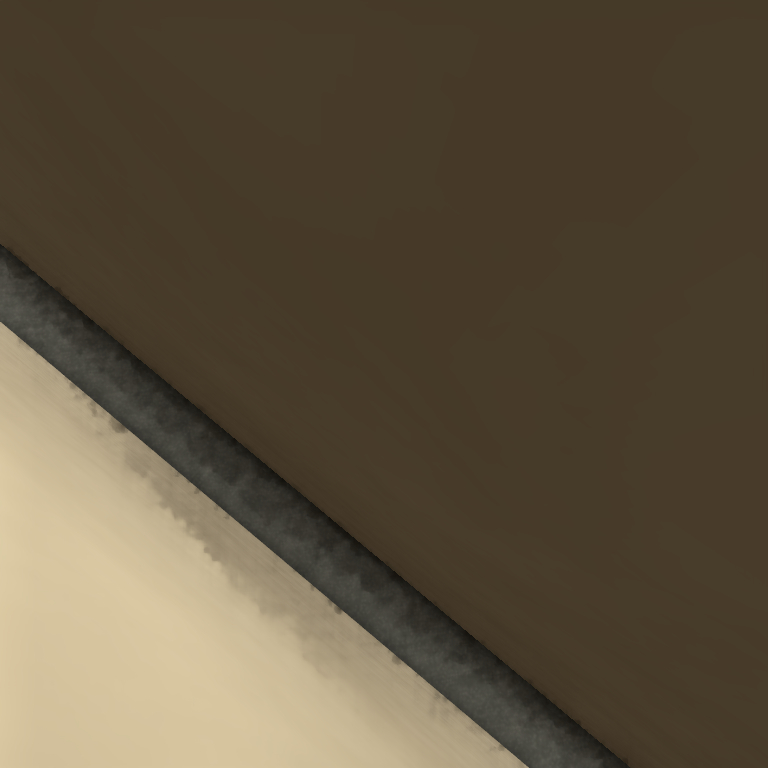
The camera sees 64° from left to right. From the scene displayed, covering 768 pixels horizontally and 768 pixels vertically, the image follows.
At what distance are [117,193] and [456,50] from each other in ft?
1.259

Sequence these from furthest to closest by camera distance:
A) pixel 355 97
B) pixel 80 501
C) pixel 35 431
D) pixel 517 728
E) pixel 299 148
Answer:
pixel 517 728 > pixel 35 431 > pixel 80 501 > pixel 299 148 > pixel 355 97

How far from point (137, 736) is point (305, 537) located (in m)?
1.625

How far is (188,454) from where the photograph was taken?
176.3cm

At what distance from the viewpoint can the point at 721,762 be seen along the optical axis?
0.668 m

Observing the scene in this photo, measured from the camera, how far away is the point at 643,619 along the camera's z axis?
42.4 cm

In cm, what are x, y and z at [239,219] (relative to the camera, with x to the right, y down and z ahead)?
(-7.7, -8.7, 32.9)

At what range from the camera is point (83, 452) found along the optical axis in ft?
1.918

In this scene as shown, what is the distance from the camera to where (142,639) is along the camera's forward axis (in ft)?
0.761

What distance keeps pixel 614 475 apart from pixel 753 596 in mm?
83

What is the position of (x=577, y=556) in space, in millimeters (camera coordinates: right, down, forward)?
(128, 114, 409)

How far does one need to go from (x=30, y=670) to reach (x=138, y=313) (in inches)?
34.28

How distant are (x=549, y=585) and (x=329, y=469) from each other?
437mm

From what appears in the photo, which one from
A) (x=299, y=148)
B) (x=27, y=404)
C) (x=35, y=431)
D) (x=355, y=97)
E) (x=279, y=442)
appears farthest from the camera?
(x=279, y=442)

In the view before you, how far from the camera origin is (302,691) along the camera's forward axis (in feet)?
1.190

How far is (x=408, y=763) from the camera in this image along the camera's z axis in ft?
1.347

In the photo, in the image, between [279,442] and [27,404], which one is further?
[279,442]

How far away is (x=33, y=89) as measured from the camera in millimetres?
391

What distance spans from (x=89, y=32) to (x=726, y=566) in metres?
0.361

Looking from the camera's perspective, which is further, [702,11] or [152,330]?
[152,330]

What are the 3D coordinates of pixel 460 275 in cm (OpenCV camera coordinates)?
(2.8, -3.9, 22.4)

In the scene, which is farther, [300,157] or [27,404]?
[27,404]

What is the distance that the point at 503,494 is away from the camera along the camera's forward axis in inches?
16.12
